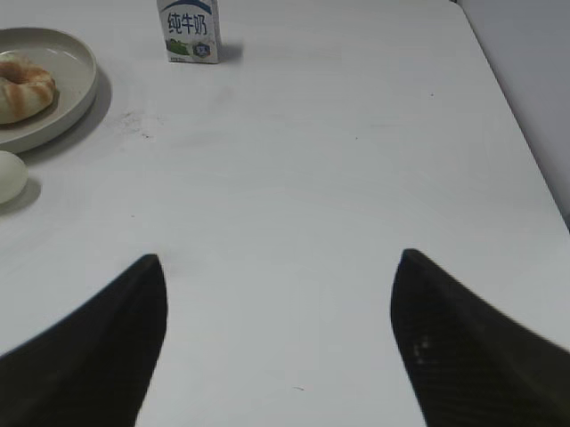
[request] Compare the spot at [346, 60] with the spot at [210, 305]: which one is closer to the camera? Tell me briefly.
[reply] Should be the spot at [210, 305].
[request] For my depth test, please say which of the spot at [196, 334] and the spot at [79, 176] is the farther object. Answer in a sentence.
[reply] My answer is the spot at [79, 176].
[request] Camera distance of the spot at [88, 74], in m? Tell me briefly.
[reply] 0.468 metres.
[request] Taking depth into account, what's the distance between the spot at [210, 305] and the spot at [196, 334], in m? Tell me briefly.
[reply] 0.023 metres or so.
